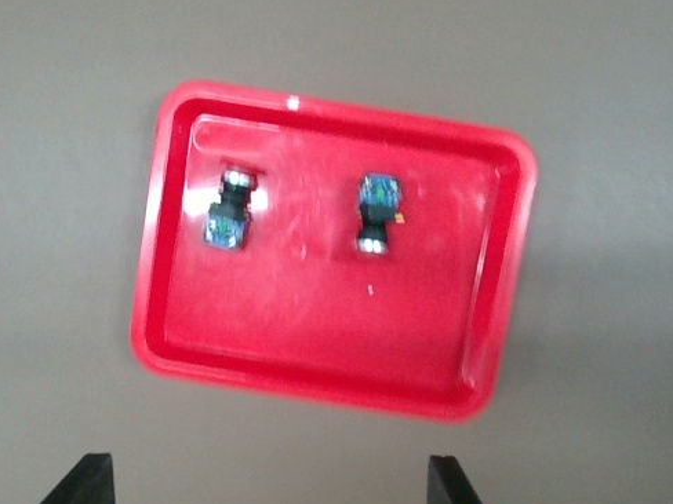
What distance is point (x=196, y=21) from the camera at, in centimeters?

48.8

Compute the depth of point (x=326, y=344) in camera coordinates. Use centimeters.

50.6

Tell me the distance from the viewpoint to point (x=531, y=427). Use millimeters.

520

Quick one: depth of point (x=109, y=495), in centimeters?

14.3

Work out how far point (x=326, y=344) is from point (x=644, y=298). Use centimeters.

30.6

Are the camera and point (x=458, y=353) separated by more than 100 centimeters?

no

